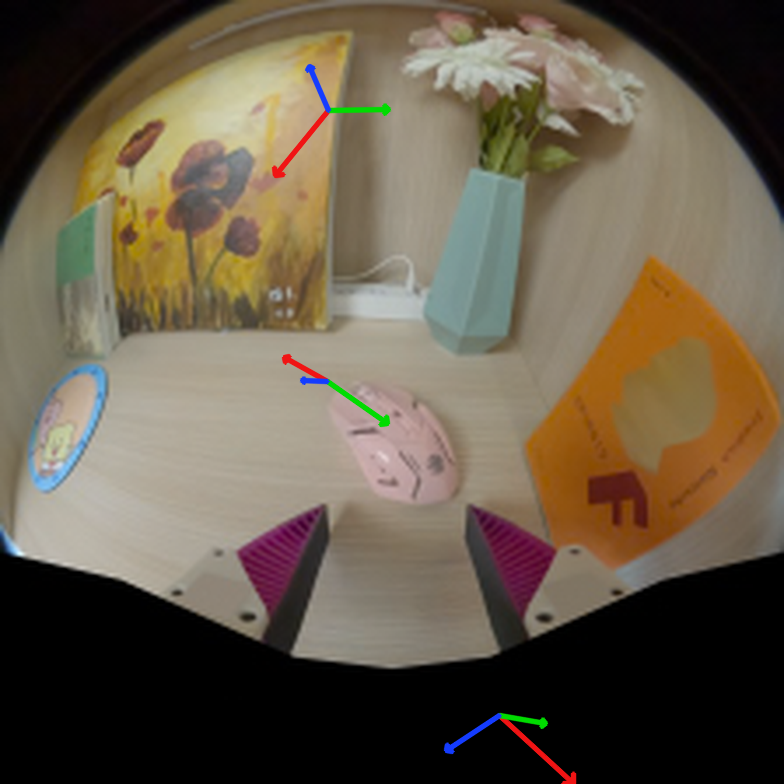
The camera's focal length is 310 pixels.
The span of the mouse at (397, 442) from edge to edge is 6.3 centimetres.
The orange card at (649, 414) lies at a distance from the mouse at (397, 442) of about 16.1 centimetres.
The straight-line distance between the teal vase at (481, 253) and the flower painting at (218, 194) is 28.0 centimetres.
